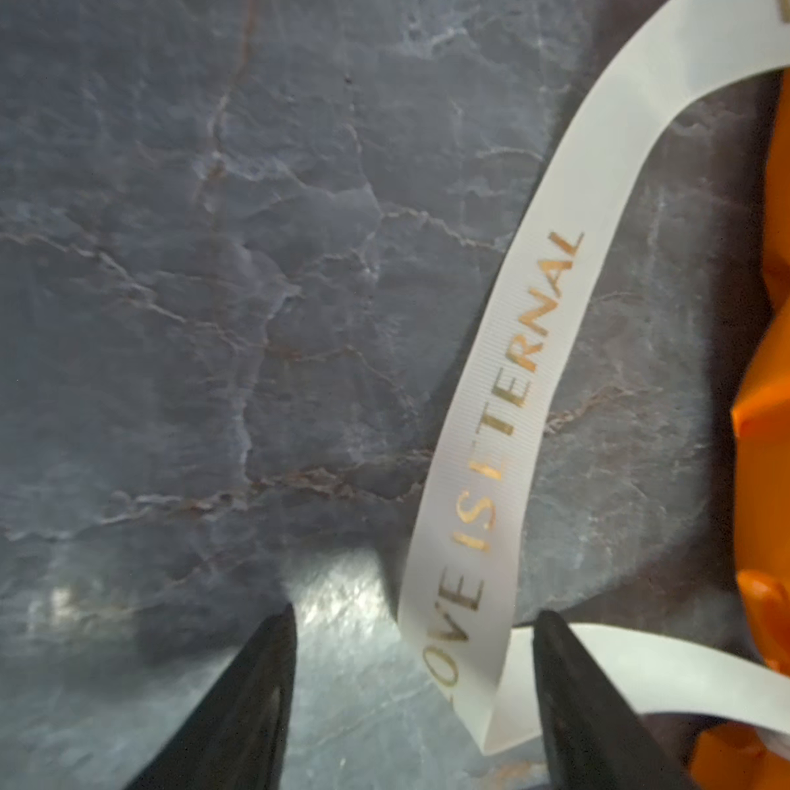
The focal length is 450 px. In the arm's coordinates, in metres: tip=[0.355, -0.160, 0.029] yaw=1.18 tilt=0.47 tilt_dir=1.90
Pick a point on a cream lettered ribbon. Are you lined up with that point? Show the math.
Cream lettered ribbon: at (709, 42)
Spot straight below the gripper: (375, 599)
Error right in the picture ≈ 0.080 m
Error up in the picture ≈ 0.124 m
Picture right, in the arm's axes = (cos(yaw), sin(yaw)) = (cos(1.18), sin(1.18)) = (0.381, 0.925)
Picture up, in the arm's axes = (-sin(yaw), cos(yaw)) = (-0.925, 0.381)
Move = error right × picture right + error up × picture up = 0.080 × (0.381, 0.925) + 0.124 × (-0.925, 0.381) = (-0.084, 0.121) m
New position = tip + move = (0.355, -0.160) + (-0.084, 0.121) = (0.271, -0.039) m
Distance to move = √((-0.084)² + 0.121²) = 0.147 m
Lined up (within 0.02 m)? 0.147 ≥ 0.02, so no
